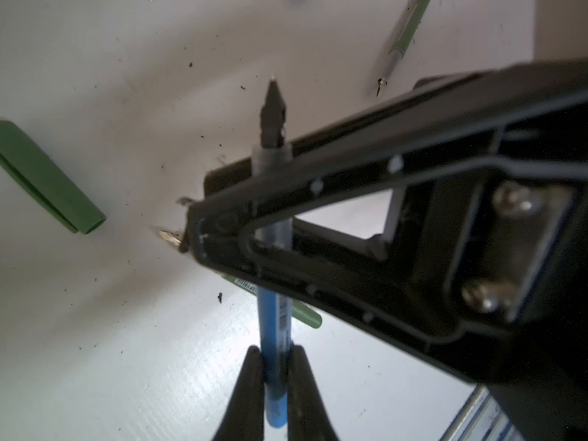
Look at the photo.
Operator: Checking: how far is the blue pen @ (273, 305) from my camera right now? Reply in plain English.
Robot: That's 8.0 centimetres.
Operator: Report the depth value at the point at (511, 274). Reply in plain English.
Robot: It's roughly 5.3 centimetres from the lens.
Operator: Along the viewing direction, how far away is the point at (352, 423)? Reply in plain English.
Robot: Roughly 20.2 centimetres.
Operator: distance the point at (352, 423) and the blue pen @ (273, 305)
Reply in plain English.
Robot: About 18.3 centimetres apart.
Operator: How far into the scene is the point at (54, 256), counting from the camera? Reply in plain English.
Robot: That's 11.9 centimetres.
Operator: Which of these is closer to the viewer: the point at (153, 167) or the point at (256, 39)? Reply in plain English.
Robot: It's the point at (153, 167).
